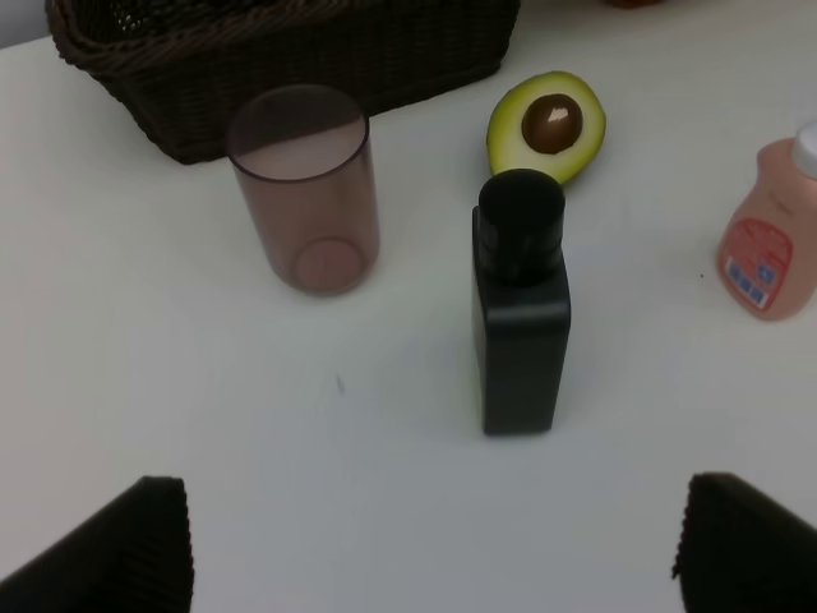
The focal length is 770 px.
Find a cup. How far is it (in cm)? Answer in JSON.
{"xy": [308, 192], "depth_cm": 34.8}
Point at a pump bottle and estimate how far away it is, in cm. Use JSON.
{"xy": [520, 308], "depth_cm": 29.4}
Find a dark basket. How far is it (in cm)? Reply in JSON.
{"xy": [282, 52], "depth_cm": 44.7}
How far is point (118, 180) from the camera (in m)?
0.491
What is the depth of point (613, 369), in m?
0.403
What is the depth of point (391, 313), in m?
0.427
